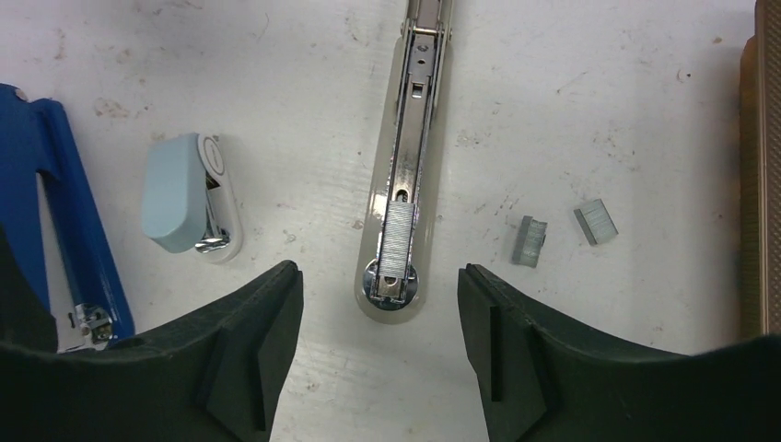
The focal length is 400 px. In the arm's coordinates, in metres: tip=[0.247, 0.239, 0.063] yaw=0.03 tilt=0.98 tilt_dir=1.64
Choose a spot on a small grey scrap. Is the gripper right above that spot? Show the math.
Small grey scrap: at (595, 221)
Where the gripper would land: (384, 268)
Error right in the picture ≈ 0.106 m
Error up in the picture ≈ 0.023 m
Picture right, in the arm's axes = (cos(yaw), sin(yaw)) = (cos(0.03), sin(0.03)) = (1.000, 0.030)
Picture up, in the arm's axes = (-sin(yaw), cos(yaw)) = (-0.030, 1.000)
Move = error right × picture right + error up × picture up = 0.106 × (1.000, 0.030) + 0.023 × (-0.030, 1.000) = (0.105, 0.026) m
Target = tip + move = (0.247, 0.239) + (0.105, 0.026) = (0.352, 0.265) m
Length of the move = √(0.105² + 0.026²) = 0.108 m
Lined up (within 0.02 m)? 0.108 ≥ 0.02, so no
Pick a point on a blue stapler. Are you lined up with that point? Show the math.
Blue stapler: at (39, 151)
Where the gripper would land: (384, 268)
Error right in the picture ≈ -0.181 m
Error up in the picture ≈ 0.059 m
Picture right, in the arm's axes = (cos(yaw), sin(yaw)) = (cos(0.03), sin(0.03)) = (1.000, 0.030)
Picture up, in the arm's axes = (-sin(yaw), cos(yaw)) = (-0.030, 1.000)
Move = error right × picture right + error up × picture up = -0.181 × (1.000, 0.030) + 0.059 × (-0.030, 1.000) = (-0.183, 0.054) m
Target = tip + move = (0.247, 0.239) + (-0.183, 0.054) = (0.064, 0.293) m
Length of the move = √((-0.183)² + 0.054²) = 0.191 m
Lined up (within 0.02 m)? 0.191 ≥ 0.02, so no
